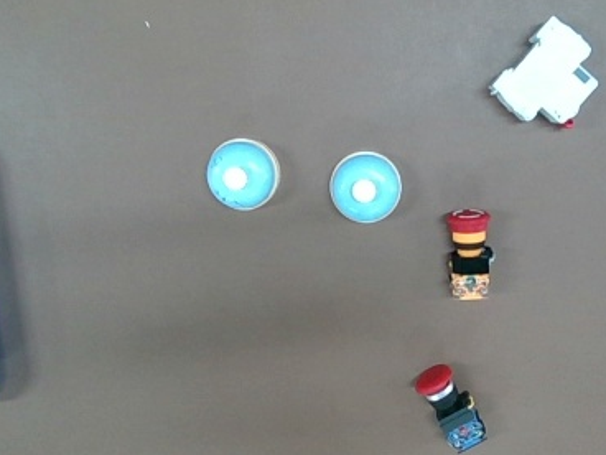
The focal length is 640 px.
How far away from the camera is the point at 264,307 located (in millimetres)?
615

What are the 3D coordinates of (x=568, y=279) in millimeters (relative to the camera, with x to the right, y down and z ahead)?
(246, 48, 563)

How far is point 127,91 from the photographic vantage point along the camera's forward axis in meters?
0.600

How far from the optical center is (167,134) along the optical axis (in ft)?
1.971

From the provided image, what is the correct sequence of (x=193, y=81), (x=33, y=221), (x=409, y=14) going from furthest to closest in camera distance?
(x=33, y=221) > (x=193, y=81) > (x=409, y=14)

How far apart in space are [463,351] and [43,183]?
42.4cm

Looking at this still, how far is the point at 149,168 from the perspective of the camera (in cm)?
60.9

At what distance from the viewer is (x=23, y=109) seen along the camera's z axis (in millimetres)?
618

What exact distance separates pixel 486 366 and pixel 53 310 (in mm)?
423

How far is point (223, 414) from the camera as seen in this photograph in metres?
0.641

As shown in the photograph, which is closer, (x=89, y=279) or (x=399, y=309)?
(x=399, y=309)

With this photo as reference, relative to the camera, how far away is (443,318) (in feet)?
1.932

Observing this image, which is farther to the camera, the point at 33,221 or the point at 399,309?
the point at 33,221

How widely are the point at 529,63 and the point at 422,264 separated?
20.0cm

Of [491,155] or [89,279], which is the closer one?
[491,155]

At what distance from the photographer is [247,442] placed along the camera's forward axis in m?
0.643

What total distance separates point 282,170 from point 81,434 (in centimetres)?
34.2

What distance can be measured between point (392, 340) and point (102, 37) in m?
0.380

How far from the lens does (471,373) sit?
0.594 metres

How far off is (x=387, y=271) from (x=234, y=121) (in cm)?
19.5

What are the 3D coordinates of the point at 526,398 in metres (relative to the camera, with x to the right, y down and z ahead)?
(0.215, 0.165, 0.589)

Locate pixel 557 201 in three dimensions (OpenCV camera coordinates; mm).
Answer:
(230, -23, 553)

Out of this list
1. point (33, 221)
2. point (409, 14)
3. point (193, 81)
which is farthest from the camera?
point (33, 221)
